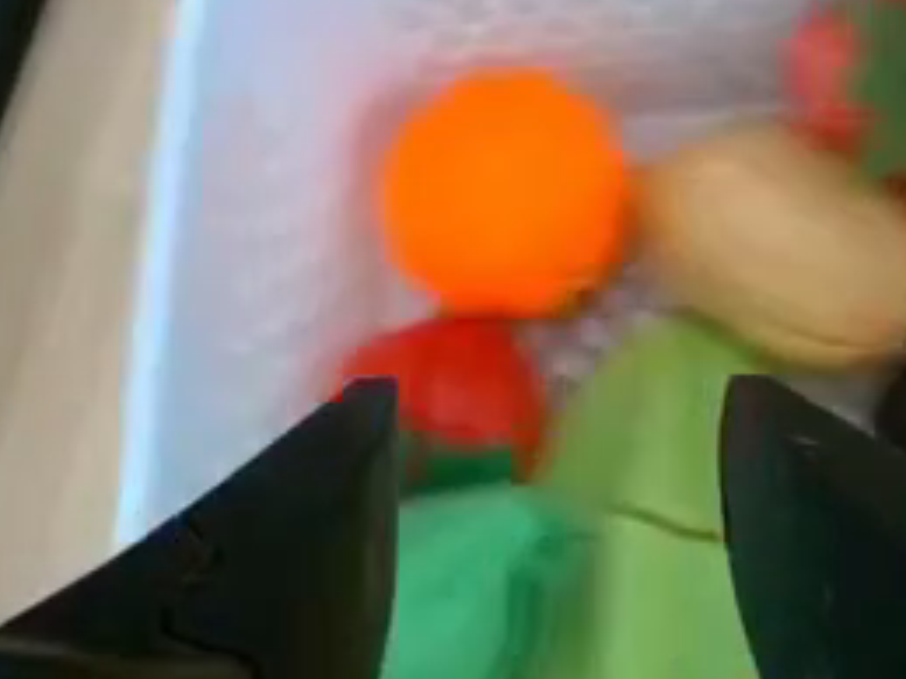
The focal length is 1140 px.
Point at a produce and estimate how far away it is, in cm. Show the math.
Location: (785, 250)
Endpoints: (735, 329), (838, 163)
Size in pixels = √((838 - 735)² + (329 - 163)²) = 195 px
Actual size ≈ 3.5 cm
Depth = focal length × actual size / size in pixels = 1140 × 3.5 / 195 = 20.5 cm
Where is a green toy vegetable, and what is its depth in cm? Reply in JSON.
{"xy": [645, 677], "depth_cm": 16.9}
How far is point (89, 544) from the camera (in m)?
0.26
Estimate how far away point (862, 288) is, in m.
0.20
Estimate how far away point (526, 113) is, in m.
0.22
